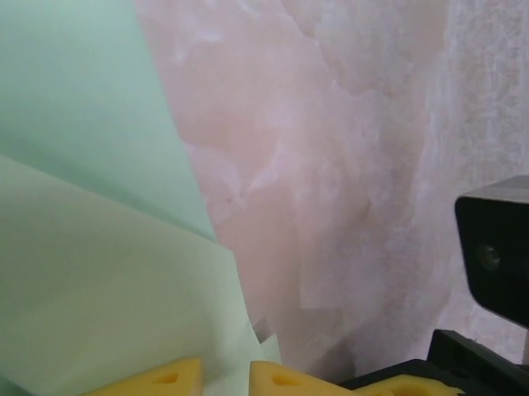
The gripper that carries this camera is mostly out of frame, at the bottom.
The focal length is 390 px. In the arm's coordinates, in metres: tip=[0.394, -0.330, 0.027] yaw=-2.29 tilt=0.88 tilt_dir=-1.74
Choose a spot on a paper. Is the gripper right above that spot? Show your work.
Paper: pixel (48, 83)
Spot straight below the gripper: (201, 367)
Offset right in the image ≈ -0.038 m
Offset up in the image ≈ 0.063 m
Image right, in the arm's axes = (cos(yaw), sin(yaw)) = (cos(-2.29), sin(-2.29)) = (-0.659, -0.752)
Image up, in the arm's axes = (-sin(yaw), cos(yaw)) = (0.752, -0.659)
Move = offset right × image right + offset up × image up = -0.038 × (-0.659, -0.752) + 0.063 × (0.752, -0.659) = (0.072, -0.013) m
Goal = tip + move = (0.394, -0.330) + (0.072, -0.013) = (0.466, -0.343) m
Length of the move = √(0.072² + (-0.013)²) = 0.073 m
Lined up (within 0.02 m)? 0.073 ≥ 0.02, so no
